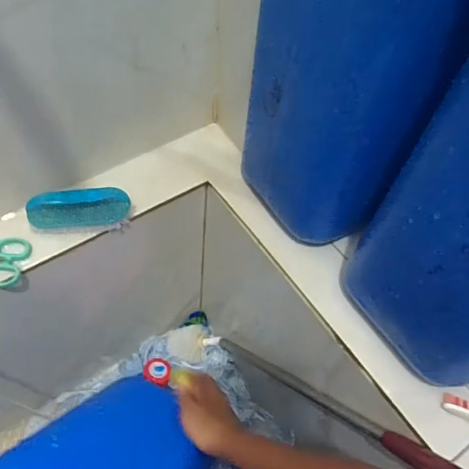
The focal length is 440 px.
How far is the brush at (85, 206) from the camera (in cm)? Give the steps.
Opposite edges: (26, 214), (131, 204)
Actual size across the view ≈ 12.8 cm
Size in the image = sqrt((131 - 26)^2 + (214 - 204)^2) = 105 px
Distance from the camera = focal length * actual size / size in the image = 440 * 12.8 / 105 = 53.6 cm
